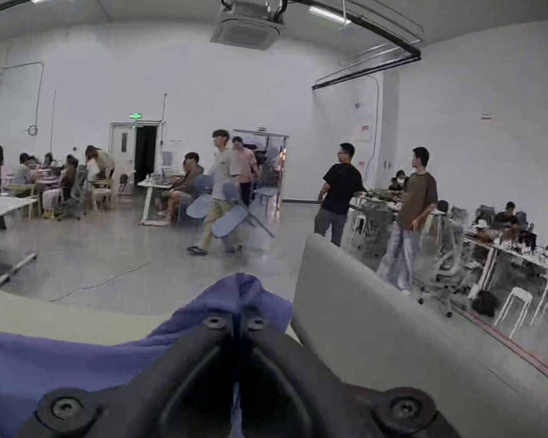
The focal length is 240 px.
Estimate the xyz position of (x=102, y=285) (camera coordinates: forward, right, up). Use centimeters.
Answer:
(196.6, -169.1, -71.1)

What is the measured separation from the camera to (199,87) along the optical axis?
5.859 metres

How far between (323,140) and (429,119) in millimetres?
3407

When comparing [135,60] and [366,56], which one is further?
[366,56]

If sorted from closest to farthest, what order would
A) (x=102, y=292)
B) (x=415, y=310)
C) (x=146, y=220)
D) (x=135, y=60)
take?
(x=415, y=310)
(x=102, y=292)
(x=146, y=220)
(x=135, y=60)

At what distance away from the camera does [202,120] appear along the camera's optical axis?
20.199 ft

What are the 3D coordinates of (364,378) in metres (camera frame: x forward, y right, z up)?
(0.687, 0.328, -0.539)

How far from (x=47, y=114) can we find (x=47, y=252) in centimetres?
544.0

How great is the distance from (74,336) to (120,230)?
3.165 m

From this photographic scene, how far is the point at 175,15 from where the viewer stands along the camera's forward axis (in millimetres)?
4767

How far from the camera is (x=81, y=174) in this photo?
3386 mm

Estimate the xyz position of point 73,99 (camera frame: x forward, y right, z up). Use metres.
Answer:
(4.617, -5.536, 3.375)

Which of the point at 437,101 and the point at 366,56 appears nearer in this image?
the point at 437,101

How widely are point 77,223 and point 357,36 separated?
838.8 cm

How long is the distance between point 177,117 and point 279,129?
9.974 ft

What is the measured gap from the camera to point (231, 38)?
3.135 m

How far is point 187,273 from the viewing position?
263.8 cm

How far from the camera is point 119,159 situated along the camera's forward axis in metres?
5.671

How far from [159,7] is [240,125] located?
4.182 metres

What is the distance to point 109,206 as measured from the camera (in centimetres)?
466.1

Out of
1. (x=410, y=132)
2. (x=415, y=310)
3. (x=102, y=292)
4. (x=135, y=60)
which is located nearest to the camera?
(x=415, y=310)

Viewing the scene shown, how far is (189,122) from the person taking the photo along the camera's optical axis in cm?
605.2
